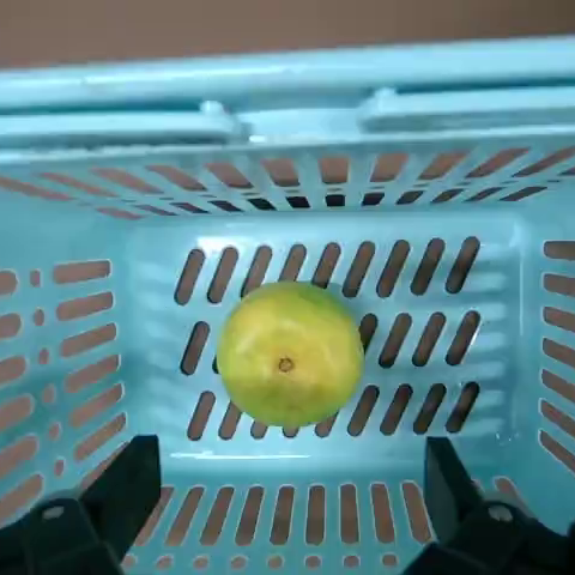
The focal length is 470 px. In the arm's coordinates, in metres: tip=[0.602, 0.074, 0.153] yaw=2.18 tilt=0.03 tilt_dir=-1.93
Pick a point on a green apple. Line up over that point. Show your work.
Green apple: pixel (289, 353)
Where the gripper would land: (308, 375)
Offset right in the image ≈ -0.010 m
Offset up in the image ≈ 0.012 m
Image right, in the arm's axes = (cos(yaw), sin(yaw)) = (cos(2.18), sin(2.18)) = (-0.572, 0.820)
Image up, in the arm's axes = (-sin(yaw), cos(yaw)) = (-0.820, -0.572)
Move = offset right * image right + offset up * image up = -0.010 * (-0.572, 0.820) + 0.012 * (-0.820, -0.572) = (-0.004, -0.015) m
New position = tip + move = (0.602, 0.074) + (-0.004, -0.015) = (0.598, 0.059) m
Distance to move = sqrt((-0.004)^2 + (-0.015)^2) = 0.016 m
Lined up to begin with (within 0.02 m)? 0.016 < 0.02, so yes
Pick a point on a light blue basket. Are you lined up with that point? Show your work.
Light blue basket: pixel (345, 173)
Where the gripper would land: (308, 375)
Offset right in the image ≈ 0.018 m
Offset up in the image ≈ 0.094 m
Image right, in the arm's axes = (cos(yaw), sin(yaw)) = (cos(2.18), sin(2.18)) = (-0.572, 0.820)
Image up, in the arm's axes = (-sin(yaw), cos(yaw)) = (-0.820, -0.572)
Move = offset right * image right + offset up * image up = 0.018 * (-0.572, 0.820) + 0.094 * (-0.820, -0.572) = (-0.087, -0.039) m
New position = tip + move = (0.602, 0.074) + (-0.087, -0.039) = (0.515, 0.035) m
Distance to move = sqrt((-0.087)^2 + (-0.039)^2) = 0.095 m
Lined up (within 0.02 m)? 0.095 >= 0.02, so no
